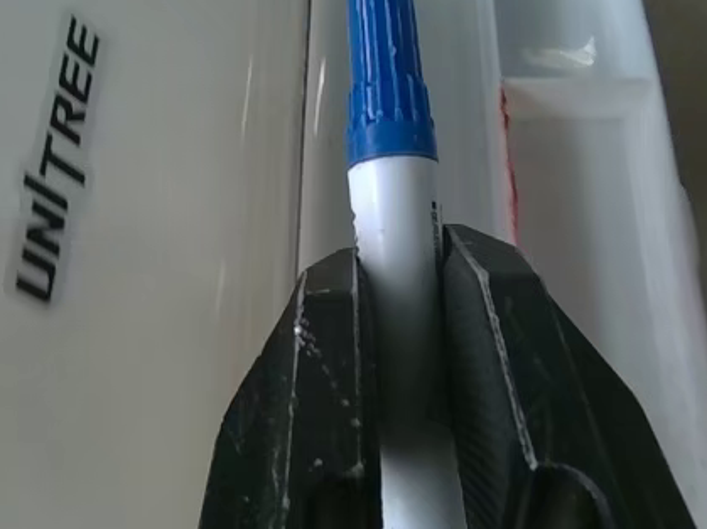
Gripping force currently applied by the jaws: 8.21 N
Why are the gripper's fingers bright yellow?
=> The gripper's fingers are actually black, not yellow.
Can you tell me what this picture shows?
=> A black gripper holds a white marker with a blue cap, beside a pale surface with UNITREE lettering on it.
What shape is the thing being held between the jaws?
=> Long and cylindrical
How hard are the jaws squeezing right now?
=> The jaws are squeezing with a force of 8.21 N.
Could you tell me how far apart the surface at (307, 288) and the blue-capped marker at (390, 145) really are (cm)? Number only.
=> 2.6
